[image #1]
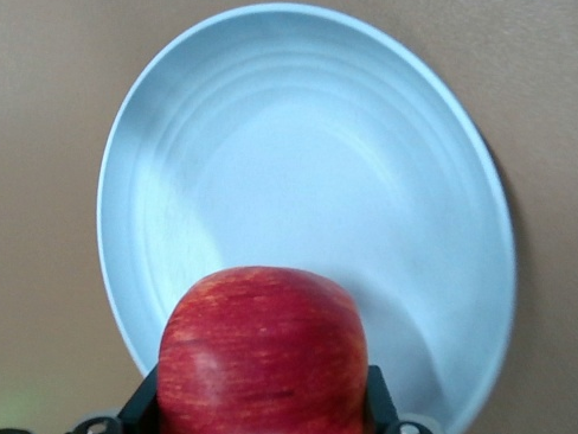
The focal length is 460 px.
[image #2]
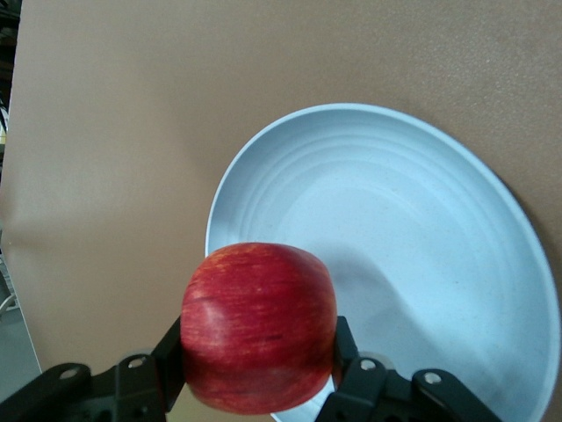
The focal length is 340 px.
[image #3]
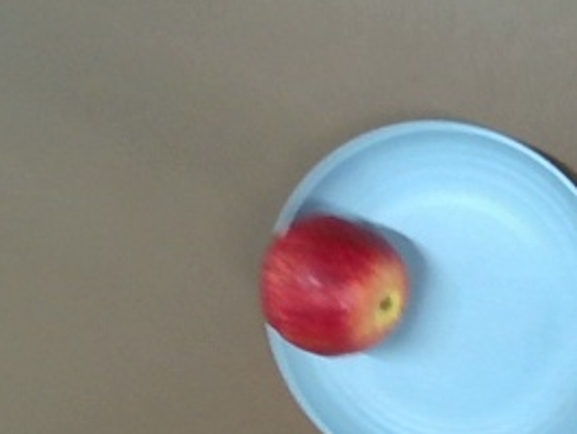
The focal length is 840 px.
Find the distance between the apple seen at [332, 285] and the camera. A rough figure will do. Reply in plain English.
The distance between the lens and the apple seen at [332, 285] is 0.41 m.
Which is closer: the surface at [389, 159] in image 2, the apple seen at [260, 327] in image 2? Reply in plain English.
Of the apple seen at [260, 327] in image 2 and the surface at [389, 159] in image 2, the one nearer the lens is the apple seen at [260, 327] in image 2.
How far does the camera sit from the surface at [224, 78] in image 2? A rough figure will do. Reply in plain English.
The camera is separated from the surface at [224, 78] in image 2 by 0.25 m.
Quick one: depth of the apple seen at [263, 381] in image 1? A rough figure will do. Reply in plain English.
The z-distance from the camera to the apple seen at [263, 381] in image 1 is 0.12 m.
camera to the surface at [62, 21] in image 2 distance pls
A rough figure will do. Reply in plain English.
The z-distance from the camera to the surface at [62, 21] in image 2 is 0.42 m.
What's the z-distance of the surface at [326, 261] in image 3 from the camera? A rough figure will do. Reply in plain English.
From where the picture was taken, the surface at [326, 261] in image 3 is about 0.41 m away.
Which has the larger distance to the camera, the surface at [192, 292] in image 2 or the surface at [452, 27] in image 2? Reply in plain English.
Depth comparison of the surface at [192, 292] in image 2 and the surface at [452, 27] in image 2: the farther is the surface at [452, 27] in image 2.
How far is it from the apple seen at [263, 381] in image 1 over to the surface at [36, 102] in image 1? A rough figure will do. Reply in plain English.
Measured point to point, the apple seen at [263, 381] in image 1 and the surface at [36, 102] in image 1 are 0.27 m apart.
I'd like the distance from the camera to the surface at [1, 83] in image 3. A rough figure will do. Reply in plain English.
The estimated depth of the surface at [1, 83] in image 3 from the camera is 0.58 m.
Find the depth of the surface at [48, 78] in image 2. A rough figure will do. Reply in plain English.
The distance between the lens and the surface at [48, 78] in image 2 is 0.47 m.
